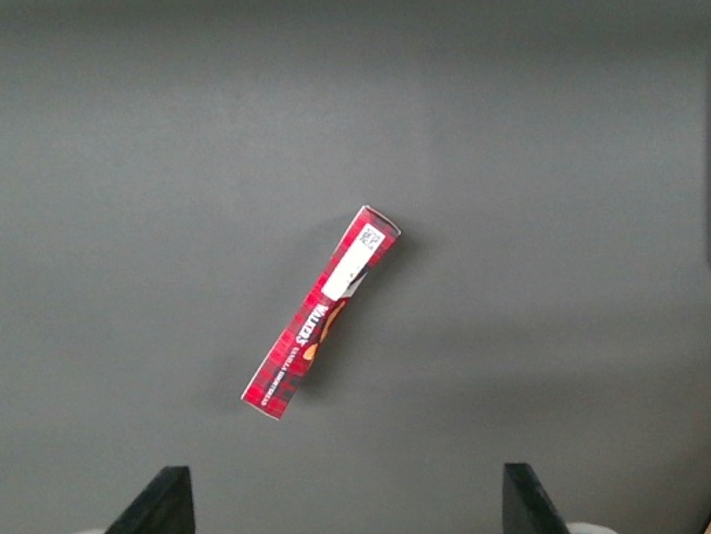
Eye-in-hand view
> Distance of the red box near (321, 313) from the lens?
~497 mm
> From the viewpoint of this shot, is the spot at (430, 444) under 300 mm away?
no
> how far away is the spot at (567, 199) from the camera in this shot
~543 mm
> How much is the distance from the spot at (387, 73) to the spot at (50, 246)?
~394 mm
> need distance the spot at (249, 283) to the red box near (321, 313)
~111 mm
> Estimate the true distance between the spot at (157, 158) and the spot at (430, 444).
~421 mm
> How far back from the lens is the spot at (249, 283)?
~569 mm
